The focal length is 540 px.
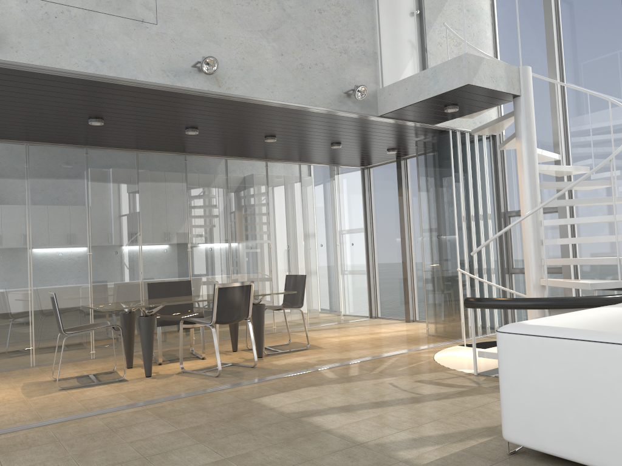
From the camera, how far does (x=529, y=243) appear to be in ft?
18.1

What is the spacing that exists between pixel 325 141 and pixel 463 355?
3.30 meters

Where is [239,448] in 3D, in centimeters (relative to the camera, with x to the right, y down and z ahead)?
(-43, 131, 327)

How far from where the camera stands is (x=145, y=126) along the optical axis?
6.03 metres

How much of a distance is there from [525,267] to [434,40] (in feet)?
10.1

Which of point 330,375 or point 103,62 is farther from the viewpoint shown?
point 330,375

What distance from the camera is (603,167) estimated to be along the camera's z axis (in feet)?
20.7

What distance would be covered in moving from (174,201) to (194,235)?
1.81ft

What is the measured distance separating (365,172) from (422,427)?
655 cm

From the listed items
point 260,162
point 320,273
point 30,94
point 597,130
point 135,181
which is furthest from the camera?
point 320,273

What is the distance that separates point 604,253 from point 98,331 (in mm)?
6222

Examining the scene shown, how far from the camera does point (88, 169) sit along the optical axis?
270 inches

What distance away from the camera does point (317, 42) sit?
5.66 metres

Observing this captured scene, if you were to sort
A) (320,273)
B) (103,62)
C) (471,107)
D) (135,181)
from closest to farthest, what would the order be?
(103,62), (471,107), (135,181), (320,273)

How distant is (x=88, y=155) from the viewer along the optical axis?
6.87 m

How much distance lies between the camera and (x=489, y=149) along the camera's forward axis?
7375 millimetres

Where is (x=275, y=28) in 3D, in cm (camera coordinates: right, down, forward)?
(-35, -204, 537)

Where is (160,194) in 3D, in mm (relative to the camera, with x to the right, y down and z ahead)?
(-2071, -531, 7421)

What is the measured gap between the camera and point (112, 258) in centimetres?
698

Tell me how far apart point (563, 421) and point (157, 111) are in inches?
179

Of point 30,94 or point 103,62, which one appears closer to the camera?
point 103,62

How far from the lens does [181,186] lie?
7.58m

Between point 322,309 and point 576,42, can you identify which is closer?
point 576,42
